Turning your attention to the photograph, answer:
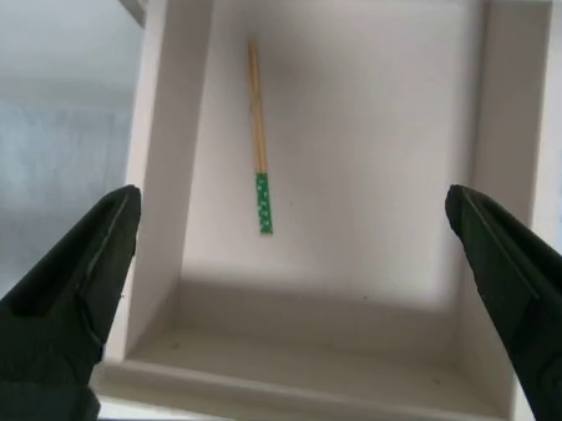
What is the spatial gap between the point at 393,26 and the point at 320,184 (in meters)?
0.18

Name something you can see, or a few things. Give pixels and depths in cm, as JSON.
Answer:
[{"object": "drawer", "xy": [368, 313], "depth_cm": 45.7}]

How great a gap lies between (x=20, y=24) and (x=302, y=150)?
0.993 feet

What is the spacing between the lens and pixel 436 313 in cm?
44.8

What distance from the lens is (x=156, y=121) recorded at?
383 millimetres

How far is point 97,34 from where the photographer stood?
1.224 feet

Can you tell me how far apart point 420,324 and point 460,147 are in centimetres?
19.8

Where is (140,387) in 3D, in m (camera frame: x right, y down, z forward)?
(-0.116, 0.146, 0.332)

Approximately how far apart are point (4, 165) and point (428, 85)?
873mm

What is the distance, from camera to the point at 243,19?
0.46m

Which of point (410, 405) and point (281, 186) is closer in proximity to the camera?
point (410, 405)

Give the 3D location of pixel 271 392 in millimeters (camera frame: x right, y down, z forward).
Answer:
(-9, 149, 333)

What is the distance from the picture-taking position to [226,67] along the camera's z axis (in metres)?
0.47

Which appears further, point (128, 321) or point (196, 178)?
point (196, 178)

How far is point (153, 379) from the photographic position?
33.7 cm

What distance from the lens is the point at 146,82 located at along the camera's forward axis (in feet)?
1.22

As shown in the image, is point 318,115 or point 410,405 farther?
point 318,115

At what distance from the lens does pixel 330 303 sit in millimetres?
462
